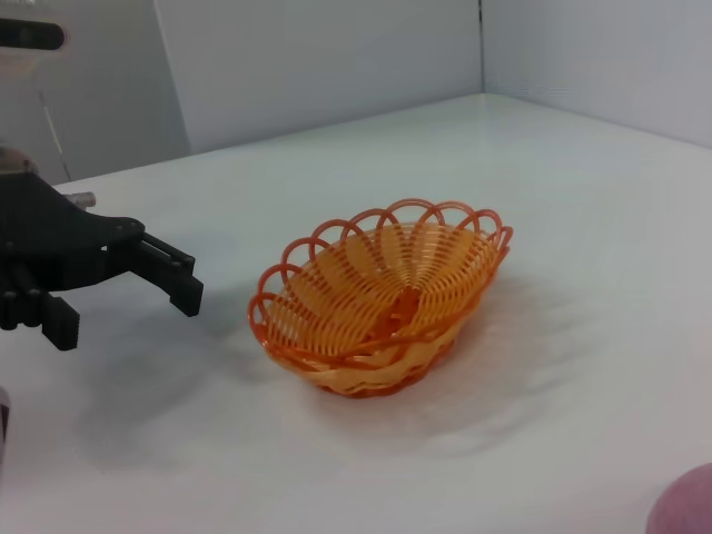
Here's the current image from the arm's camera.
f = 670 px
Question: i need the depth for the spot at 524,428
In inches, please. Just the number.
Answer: 12

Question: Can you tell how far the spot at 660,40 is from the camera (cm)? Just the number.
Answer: 60

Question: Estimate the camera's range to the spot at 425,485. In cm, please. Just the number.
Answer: 27

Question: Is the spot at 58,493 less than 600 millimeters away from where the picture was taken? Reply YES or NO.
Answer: YES

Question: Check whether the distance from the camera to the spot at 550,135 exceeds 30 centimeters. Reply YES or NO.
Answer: YES

